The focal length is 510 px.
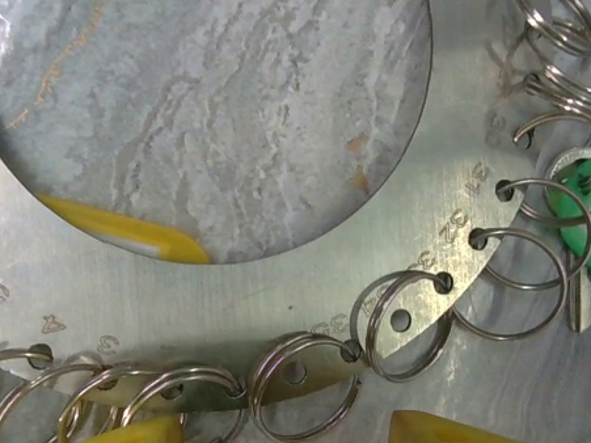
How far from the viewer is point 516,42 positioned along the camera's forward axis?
110mm

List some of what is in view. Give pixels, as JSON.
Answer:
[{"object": "keyring", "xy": [505, 189]}]

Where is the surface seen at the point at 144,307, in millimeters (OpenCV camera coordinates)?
(-28, 16, 93)

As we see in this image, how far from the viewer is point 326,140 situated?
0.10 metres

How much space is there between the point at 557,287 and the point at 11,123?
115 millimetres

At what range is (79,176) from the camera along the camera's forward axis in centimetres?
9.3

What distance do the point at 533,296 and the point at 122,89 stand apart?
94mm

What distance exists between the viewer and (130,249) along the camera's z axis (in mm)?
93

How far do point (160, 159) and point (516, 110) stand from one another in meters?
0.07

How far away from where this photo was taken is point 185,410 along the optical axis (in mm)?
93

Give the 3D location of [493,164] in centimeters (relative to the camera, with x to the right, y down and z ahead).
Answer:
(4.2, -1.2, 10.9)

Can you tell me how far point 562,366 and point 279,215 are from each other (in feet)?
0.23

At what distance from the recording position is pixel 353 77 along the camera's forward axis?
0.10 metres

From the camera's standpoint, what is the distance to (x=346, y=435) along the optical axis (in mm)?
102

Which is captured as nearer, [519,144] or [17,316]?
[17,316]

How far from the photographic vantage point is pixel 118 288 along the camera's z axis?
0.09 metres
